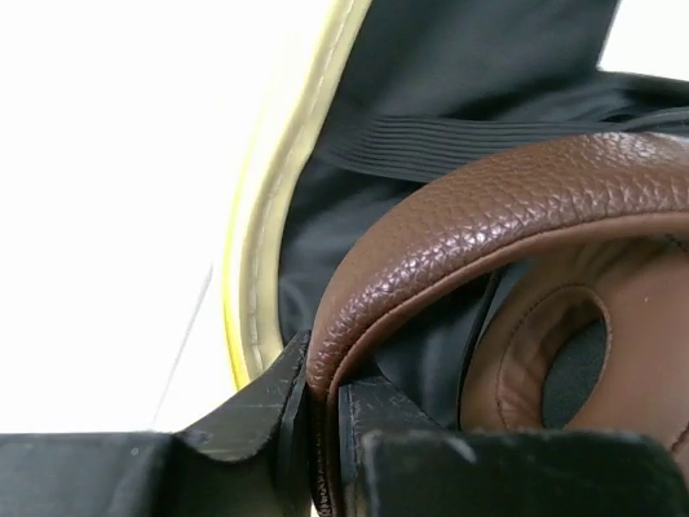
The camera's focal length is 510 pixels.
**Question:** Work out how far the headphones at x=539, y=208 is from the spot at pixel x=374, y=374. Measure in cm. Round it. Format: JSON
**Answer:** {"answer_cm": 5}

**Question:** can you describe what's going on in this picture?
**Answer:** a dark gripper is holding the band of what looks like a pair of brown leather-like headphones, with a padded ear cushion showing on the right. behind them is a black fabric item with pale yellow stitched trim and a ribbed black strap. it all sits against a bright white surface.

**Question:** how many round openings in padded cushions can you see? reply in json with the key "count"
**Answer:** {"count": 1}

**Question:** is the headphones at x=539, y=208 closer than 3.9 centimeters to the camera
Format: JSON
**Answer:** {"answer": false}

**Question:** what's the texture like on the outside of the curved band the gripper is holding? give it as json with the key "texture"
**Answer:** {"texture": "pebbled, leather-like grain"}

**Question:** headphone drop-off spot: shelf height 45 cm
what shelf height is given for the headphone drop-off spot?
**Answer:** the shelf height given is 45 cm.

